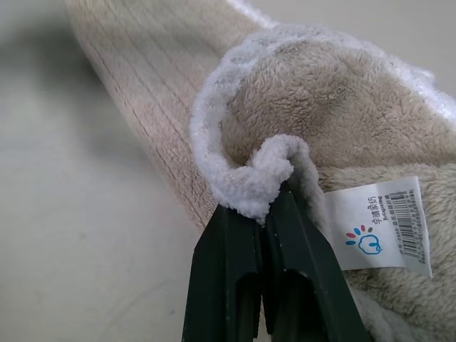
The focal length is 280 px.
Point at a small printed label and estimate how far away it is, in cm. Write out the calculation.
Position in the image: (378, 228)
Endpoints: (371, 184), (384, 267)
Apparent size = √((384 - 371)² + (267 - 184)²) = 84 px
Real size ≈ 2.6 cm
Distance = focal length × real size / apparent size = 280 × 2.6 / 84 = 8.7 cm
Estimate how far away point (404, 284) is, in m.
0.083
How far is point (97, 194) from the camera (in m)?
0.144
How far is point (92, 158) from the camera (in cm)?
15.3
